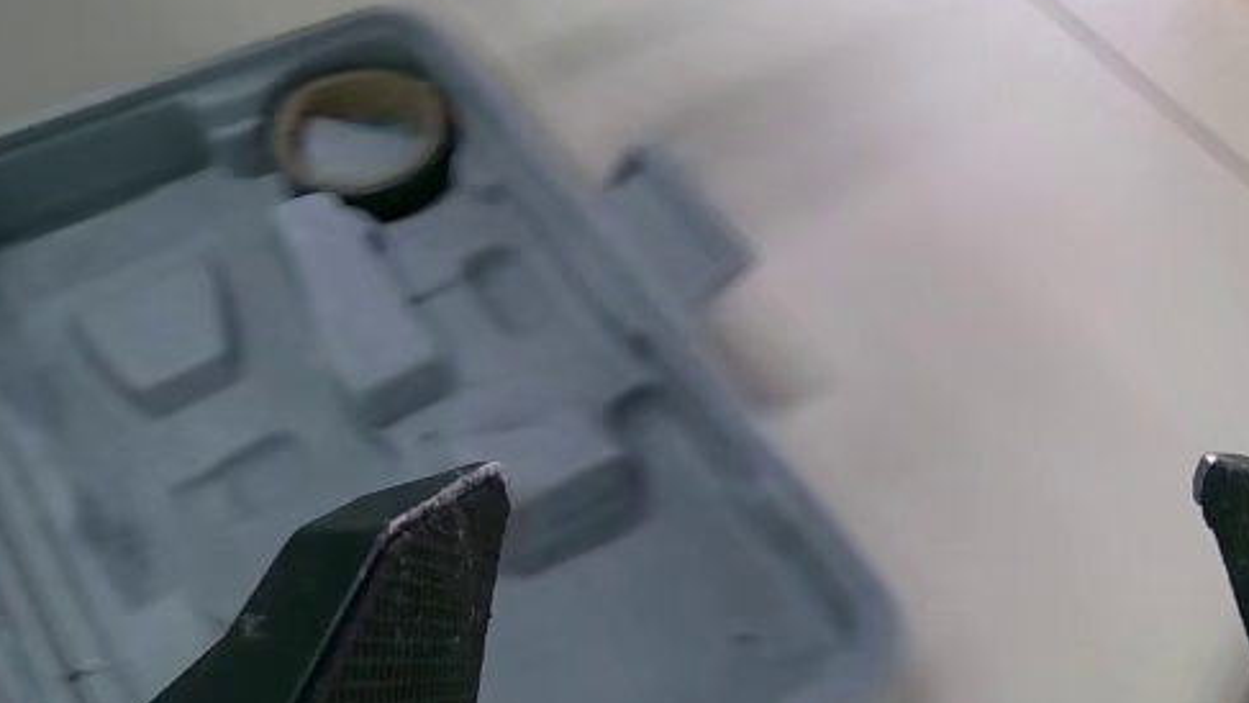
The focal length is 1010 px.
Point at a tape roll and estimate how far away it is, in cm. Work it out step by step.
Pixel: (370, 96)
Endpoints: (273, 144), (452, 144)
Apparent span = 452 − 273 = 179 px
Physical span ≈ 4.0 cm
Depth = focal length × physical span ÷ apparent span = 1010 × 4.0 ÷ 179 = 22.6 cm
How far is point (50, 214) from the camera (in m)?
0.22
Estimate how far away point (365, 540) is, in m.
0.07
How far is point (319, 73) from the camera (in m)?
0.24
